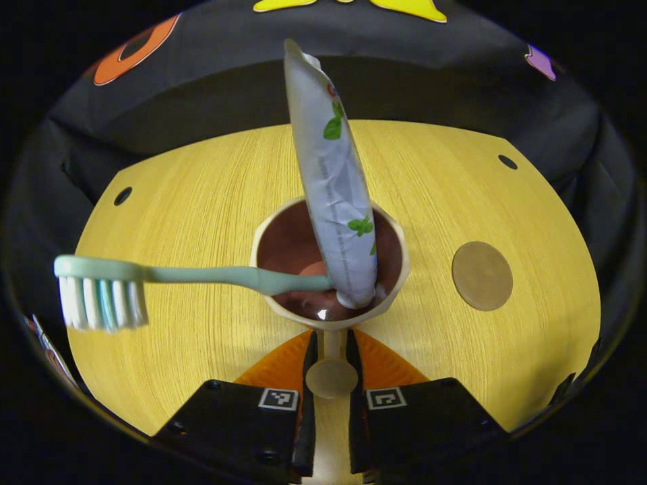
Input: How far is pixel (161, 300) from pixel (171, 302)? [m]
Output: around 0.024 m
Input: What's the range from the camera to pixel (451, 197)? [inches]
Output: around 11.6 in
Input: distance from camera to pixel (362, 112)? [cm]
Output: around 40.5 cm
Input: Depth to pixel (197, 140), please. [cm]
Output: around 41.9 cm
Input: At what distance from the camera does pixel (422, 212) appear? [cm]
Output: around 28.1 cm
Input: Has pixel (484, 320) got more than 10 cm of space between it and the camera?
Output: yes
